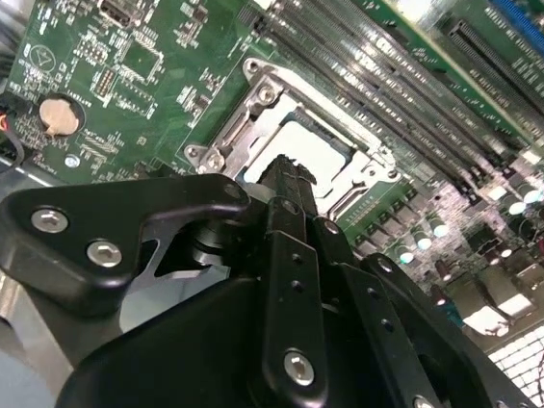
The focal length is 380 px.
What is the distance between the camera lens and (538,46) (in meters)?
0.167

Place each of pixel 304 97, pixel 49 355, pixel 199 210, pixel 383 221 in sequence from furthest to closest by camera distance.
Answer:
pixel 383 221 → pixel 304 97 → pixel 199 210 → pixel 49 355

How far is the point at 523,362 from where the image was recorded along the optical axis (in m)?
0.217

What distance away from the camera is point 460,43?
0.544 ft

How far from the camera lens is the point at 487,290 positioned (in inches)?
9.27

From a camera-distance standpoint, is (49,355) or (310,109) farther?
(310,109)

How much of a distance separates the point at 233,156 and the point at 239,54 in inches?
1.98

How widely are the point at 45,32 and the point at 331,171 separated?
6.08 inches

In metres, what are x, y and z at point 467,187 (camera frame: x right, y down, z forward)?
(0.103, -0.009, 0.203)

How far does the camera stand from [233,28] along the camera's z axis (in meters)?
0.172

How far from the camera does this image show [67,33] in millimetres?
174

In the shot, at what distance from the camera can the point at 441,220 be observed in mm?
223

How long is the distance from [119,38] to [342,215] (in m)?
0.149

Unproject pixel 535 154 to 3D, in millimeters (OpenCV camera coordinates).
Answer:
(122, -23, 179)

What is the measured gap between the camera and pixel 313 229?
12.1 cm

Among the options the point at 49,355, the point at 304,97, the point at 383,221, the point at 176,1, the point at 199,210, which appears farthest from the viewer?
the point at 383,221

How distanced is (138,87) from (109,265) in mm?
144

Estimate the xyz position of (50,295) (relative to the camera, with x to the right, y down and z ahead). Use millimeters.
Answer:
(-39, 16, 66)

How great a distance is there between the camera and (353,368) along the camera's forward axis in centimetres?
7.7

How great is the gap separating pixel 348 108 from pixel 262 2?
2.58 inches

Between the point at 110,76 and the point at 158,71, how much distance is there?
2.5 cm

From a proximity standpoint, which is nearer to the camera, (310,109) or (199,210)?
(199,210)

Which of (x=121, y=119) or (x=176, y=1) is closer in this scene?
(x=176, y=1)
